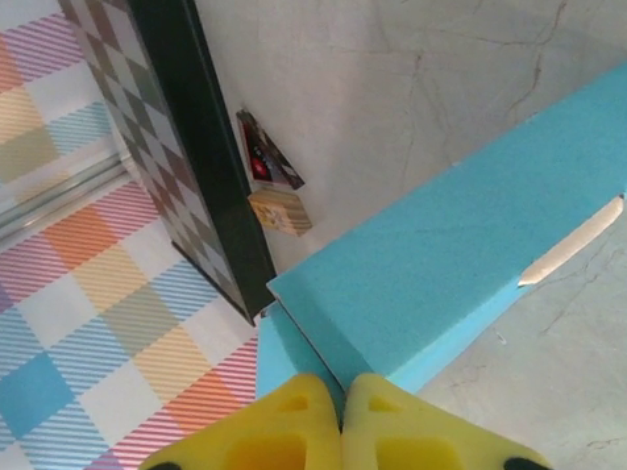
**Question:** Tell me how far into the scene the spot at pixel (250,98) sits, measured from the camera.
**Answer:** 35.4 cm

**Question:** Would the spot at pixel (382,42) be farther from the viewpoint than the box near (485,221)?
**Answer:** yes

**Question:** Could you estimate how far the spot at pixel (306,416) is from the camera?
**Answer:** 7.7 cm

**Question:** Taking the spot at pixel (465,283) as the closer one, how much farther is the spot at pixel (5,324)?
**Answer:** 68.9 cm

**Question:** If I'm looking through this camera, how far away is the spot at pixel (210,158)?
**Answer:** 41.4 cm

